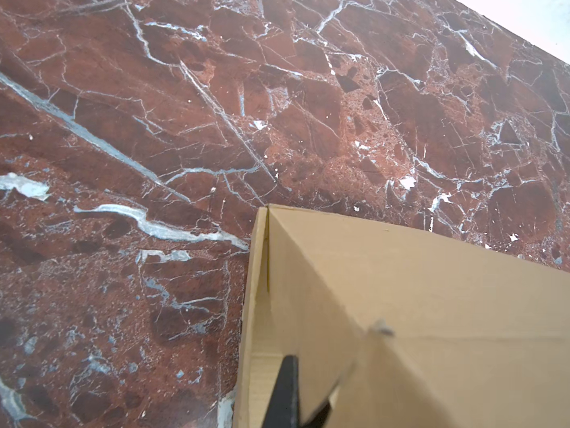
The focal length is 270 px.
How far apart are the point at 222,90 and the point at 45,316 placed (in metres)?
0.216

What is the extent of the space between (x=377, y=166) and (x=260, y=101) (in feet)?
0.457

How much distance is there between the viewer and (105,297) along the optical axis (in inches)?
7.63

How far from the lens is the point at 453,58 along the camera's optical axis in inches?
15.72

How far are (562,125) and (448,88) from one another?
248mm

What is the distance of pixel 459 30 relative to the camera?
0.428 m

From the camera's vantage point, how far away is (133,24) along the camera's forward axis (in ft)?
0.877

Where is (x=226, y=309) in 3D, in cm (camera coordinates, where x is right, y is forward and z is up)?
(-4.4, 21.0, -6.8)

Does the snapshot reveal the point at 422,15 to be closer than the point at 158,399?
No

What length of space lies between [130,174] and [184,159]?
4.2cm

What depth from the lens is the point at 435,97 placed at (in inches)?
14.10

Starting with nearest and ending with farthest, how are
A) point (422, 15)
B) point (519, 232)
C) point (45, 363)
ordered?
point (45, 363) → point (519, 232) → point (422, 15)

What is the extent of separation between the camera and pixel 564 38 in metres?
0.505

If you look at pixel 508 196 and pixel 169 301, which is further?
pixel 508 196

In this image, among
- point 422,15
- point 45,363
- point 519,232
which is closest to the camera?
point 45,363

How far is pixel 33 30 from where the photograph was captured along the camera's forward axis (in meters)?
0.240

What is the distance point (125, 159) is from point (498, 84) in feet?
1.722

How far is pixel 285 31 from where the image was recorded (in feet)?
1.047

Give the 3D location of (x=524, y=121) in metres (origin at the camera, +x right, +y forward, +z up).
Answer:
(0.375, 0.403, 0.135)

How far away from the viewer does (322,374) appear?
68 mm

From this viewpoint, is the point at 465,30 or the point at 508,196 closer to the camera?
the point at 508,196

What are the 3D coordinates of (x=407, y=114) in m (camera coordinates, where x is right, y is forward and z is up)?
(0.155, 0.333, 0.116)

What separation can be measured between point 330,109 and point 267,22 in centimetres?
11.9
